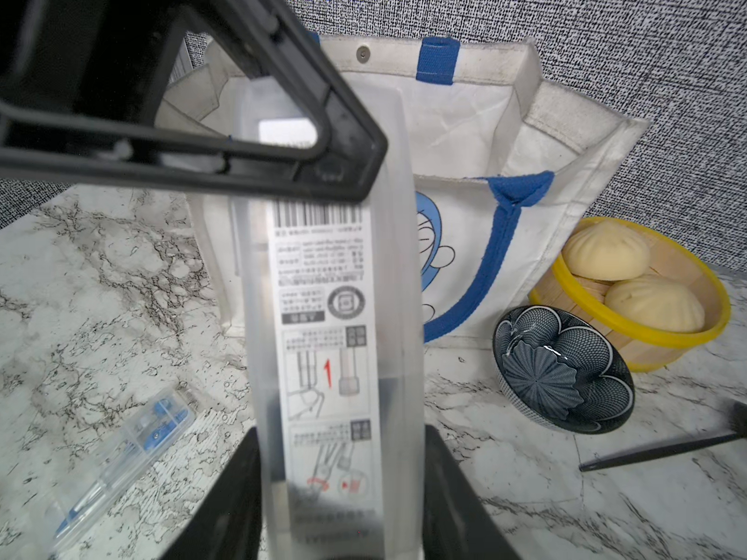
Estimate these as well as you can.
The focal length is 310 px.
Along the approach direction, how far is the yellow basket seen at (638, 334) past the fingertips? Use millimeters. I'd say 184 millimeters.
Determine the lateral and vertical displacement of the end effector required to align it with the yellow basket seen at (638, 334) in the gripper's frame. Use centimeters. Move 28.6 centimeters to the right and 9.7 centimeters down.
